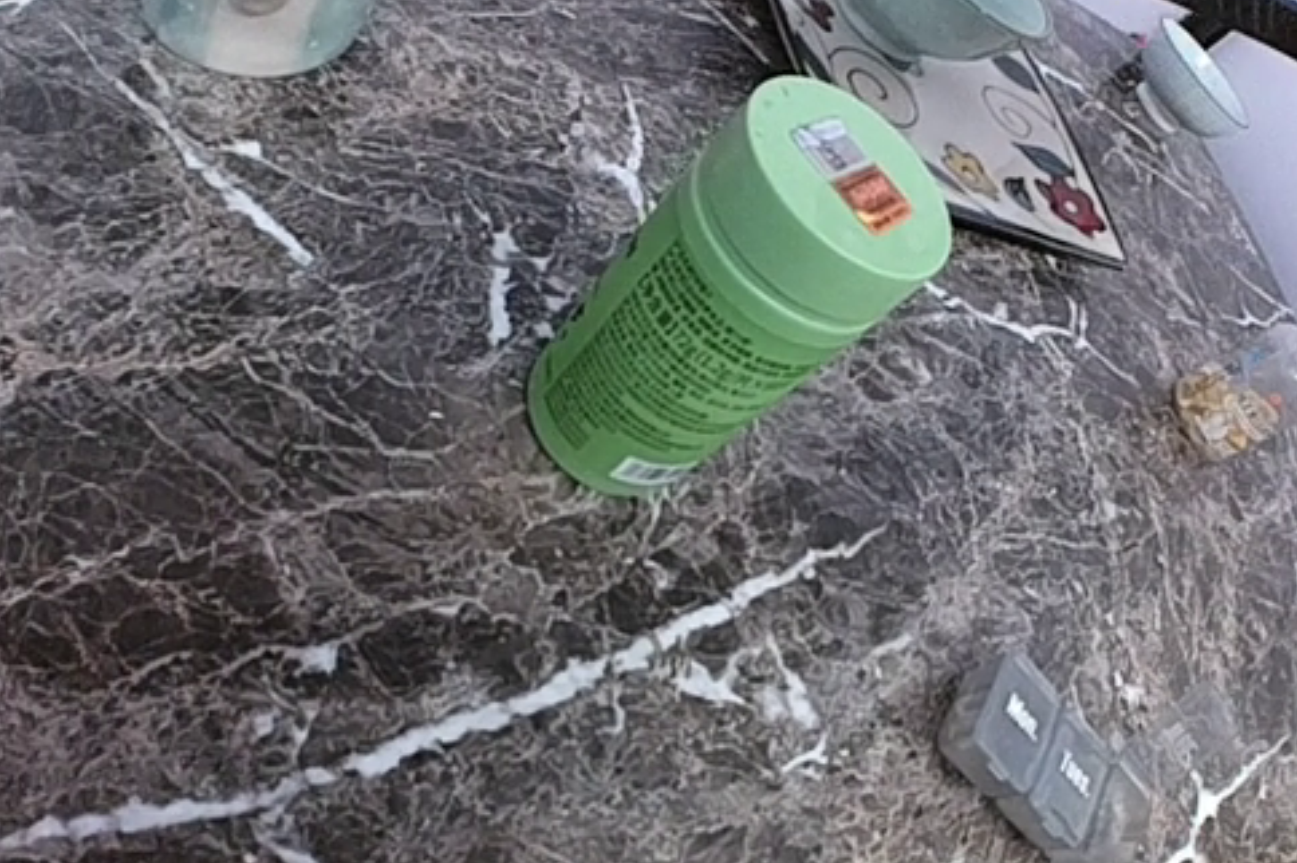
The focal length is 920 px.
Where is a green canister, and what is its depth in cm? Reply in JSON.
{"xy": [802, 229], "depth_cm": 15.3}
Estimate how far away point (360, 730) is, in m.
0.180
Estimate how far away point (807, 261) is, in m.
0.157
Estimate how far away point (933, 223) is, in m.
0.173
